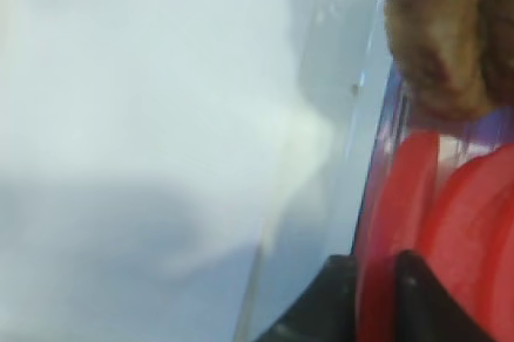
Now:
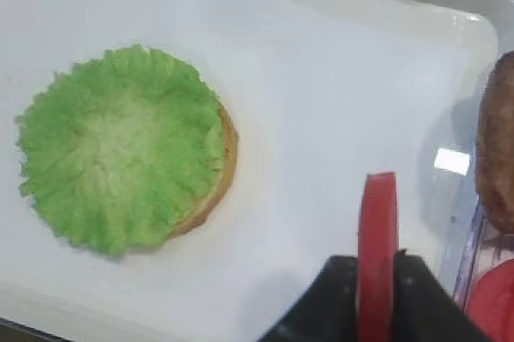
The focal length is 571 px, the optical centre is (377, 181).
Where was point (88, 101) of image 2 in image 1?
out of view
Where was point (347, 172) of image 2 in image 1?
[159, 13]
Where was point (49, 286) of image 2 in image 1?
out of view
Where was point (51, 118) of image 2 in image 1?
out of view
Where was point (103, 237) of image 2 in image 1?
out of view
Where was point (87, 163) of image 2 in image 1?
out of view
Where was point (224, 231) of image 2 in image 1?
out of view
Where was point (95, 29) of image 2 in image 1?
out of view
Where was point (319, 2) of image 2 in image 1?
out of view
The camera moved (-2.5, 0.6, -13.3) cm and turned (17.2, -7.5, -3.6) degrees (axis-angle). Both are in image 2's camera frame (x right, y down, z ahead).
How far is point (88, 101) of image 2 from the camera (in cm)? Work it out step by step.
Match in image 1: out of view, so can't triangulate
Estimated depth ≈ 33.0 cm
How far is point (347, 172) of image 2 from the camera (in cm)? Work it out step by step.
Match in image 1: (159, 13)
Lens distortion: small
Corrected for the turn = (159, 13) rotated by (-17.2, 7.5, 3.6) degrees = (253, 182)
Shift in x = 253 - 347 = -94 px
Pixels from centre = 253 - 377 = -124 px
Depth = (focal length × move right - pixels from centre × move ahead) / shift = (571 × (-2.5) - (-124) × (-13.3)) / (-94) = (-1427.5 - 1649.2) / (-94) = -3076.7 / (-94) = 32.7 cm
